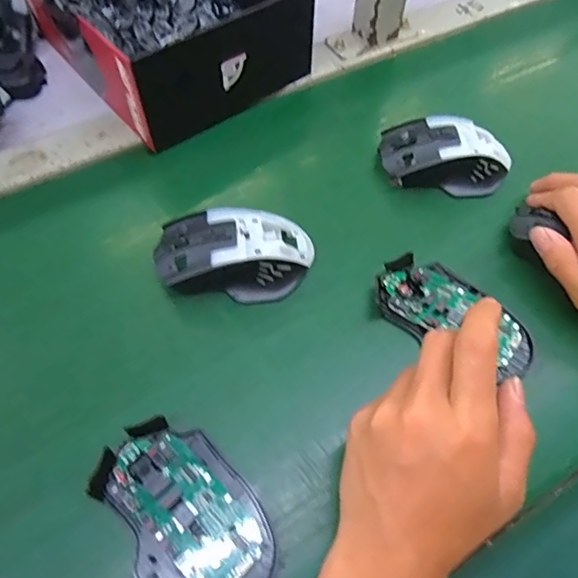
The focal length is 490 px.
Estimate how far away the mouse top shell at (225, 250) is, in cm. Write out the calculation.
Opposite edges: (158, 242), (311, 266)
Real size ≈ 11.5 cm
Size in pixels = √((311 − 158)² + (266 − 242)²) = 155 px
Distance from the camera = focal length × real size ÷ size in pixels = 490 × 11.5 ÷ 155 = 36.4 cm
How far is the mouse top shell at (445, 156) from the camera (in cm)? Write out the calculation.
Opposite edges: (379, 143), (511, 167)
Real size ≈ 11.7 cm
Size in pixels = √((511 − 379)² + (167 − 143)²) = 134 px
Distance from the camera = focal length × real size ÷ size in pixels = 490 × 11.7 ÷ 134 = 42.8 cm
